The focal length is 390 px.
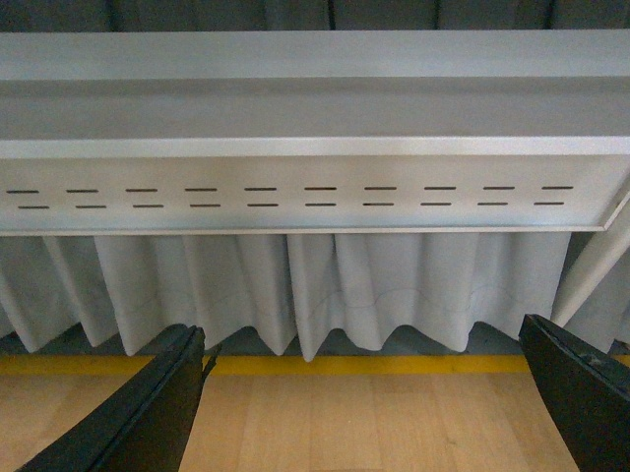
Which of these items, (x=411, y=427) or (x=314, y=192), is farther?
(x=411, y=427)

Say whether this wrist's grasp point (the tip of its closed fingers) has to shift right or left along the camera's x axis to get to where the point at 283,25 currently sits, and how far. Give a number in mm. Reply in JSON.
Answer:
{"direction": "left", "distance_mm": 49}

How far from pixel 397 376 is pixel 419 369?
5.2cm

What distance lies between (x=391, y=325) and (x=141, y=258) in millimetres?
476

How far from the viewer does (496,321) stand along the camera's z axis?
26.99 inches

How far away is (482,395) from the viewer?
30.01 inches

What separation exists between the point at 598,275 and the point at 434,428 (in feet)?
1.268

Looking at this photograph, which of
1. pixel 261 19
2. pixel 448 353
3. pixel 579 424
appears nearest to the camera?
pixel 579 424

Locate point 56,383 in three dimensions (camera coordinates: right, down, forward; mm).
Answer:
(-547, 303, 821)

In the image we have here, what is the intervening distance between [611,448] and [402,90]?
487mm

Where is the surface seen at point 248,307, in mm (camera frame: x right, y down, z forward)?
(-137, 136, 803)

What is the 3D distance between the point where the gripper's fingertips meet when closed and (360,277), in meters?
0.655

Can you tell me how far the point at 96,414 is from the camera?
0.230 feet

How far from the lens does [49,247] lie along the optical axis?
2.252ft

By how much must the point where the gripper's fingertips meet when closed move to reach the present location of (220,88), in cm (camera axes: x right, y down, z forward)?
(-13.0, -21.6, 39.7)

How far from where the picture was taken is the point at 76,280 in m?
0.733

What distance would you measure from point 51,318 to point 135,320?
19.4 cm

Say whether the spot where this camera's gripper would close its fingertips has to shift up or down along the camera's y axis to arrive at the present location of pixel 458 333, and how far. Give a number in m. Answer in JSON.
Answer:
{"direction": "down", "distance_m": 0.135}

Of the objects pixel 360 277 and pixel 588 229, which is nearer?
pixel 588 229

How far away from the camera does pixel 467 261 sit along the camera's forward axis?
0.698m

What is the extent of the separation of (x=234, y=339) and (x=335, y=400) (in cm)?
25.4

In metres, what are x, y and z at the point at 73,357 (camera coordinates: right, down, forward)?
(-0.550, 0.266, 0.883)

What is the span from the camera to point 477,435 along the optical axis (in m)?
0.693

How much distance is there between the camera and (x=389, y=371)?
2.669ft

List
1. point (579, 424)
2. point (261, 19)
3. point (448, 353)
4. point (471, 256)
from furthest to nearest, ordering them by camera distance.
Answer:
point (448, 353) → point (471, 256) → point (261, 19) → point (579, 424)

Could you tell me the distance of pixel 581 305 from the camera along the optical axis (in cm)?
70.7

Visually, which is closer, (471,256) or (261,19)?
(261,19)
